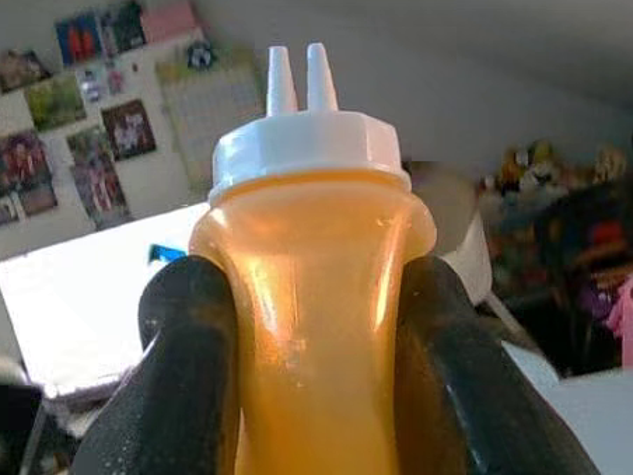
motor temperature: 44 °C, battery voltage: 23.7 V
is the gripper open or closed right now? closed around something
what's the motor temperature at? the motor temperature is 44 °c.
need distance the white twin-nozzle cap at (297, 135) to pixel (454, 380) Roughly 0.048 m.
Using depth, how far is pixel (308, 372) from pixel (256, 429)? Roughly 0.011 m.
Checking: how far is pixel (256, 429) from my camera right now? Roughly 0.081 m.
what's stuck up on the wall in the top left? a bunch of photos
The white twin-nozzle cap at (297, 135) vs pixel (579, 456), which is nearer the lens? Pixel (579, 456).
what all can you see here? there's an orange bottle with a white cap between two dark gripper fingers, a bright white screen, photos on the wall, a lamp-like thing, and some colorful clutter in the background.
